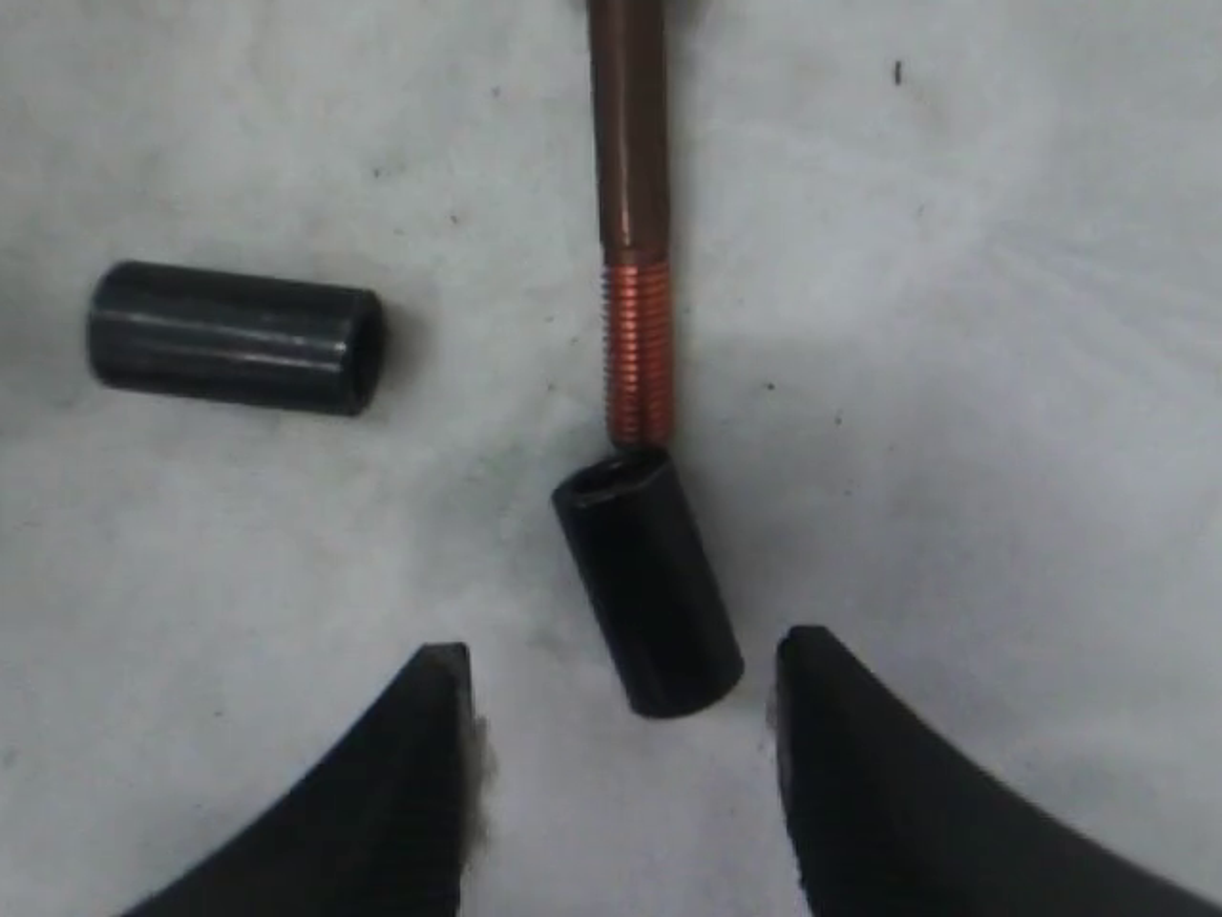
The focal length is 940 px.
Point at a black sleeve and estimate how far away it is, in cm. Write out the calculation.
Pixel: (650, 579)
Endpoints: (604, 458), (698, 711)
Apparent size = sqrt((698 - 604)**2 + (711 - 458)**2) = 270 px
Actual size ~ 3.9 cm
Distance from the camera = focal length * actual size / apparent size = 940 * 3.9 / 270 = 13.6 cm
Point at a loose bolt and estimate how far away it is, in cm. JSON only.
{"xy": [631, 230], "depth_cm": 12.7}
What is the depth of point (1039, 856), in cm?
6.6
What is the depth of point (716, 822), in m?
0.16
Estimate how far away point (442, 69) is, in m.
0.13
